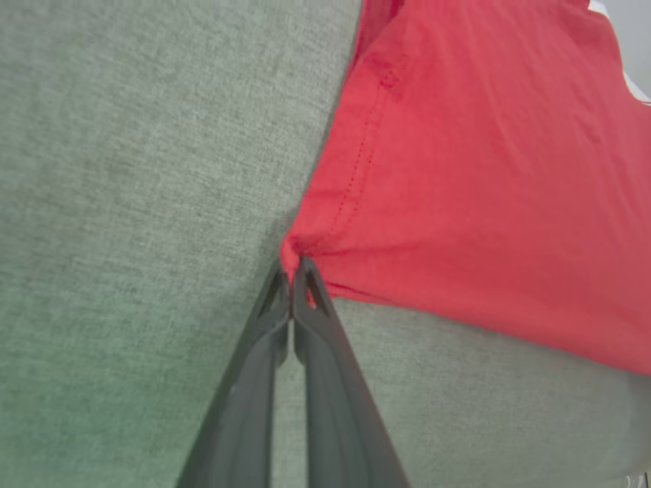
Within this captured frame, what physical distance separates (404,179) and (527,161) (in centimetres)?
9.8

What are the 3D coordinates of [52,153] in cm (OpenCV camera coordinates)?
(-6.4, -2.2, 7.1)

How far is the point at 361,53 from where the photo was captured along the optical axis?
12.8cm

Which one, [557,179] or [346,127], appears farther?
[557,179]

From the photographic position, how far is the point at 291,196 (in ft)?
0.343

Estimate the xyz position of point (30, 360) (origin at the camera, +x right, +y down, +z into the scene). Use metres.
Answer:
(-0.065, 0.026, 0.064)

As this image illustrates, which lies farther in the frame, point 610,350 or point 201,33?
point 610,350

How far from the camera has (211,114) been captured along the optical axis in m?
0.093

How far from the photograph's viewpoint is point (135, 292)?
7.7 centimetres

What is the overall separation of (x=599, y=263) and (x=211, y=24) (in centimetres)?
24.1

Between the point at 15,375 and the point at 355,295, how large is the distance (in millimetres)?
98

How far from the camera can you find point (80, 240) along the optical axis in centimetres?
7.1

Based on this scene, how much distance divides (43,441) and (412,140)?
152mm

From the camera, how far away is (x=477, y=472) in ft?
0.515

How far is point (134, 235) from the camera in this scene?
7.8 cm

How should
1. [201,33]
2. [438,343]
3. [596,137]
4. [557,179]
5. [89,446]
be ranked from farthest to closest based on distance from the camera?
[596,137]
[557,179]
[438,343]
[201,33]
[89,446]

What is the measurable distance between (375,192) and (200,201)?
6.2 cm

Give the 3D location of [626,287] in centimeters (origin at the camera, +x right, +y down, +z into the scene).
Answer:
(19.0, 2.8, 22.0)

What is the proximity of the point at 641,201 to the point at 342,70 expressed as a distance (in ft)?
0.893

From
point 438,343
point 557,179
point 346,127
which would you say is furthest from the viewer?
point 557,179

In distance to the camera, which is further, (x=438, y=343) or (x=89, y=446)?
(x=438, y=343)

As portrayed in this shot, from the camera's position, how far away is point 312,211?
0.348 ft

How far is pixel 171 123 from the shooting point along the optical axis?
87 millimetres
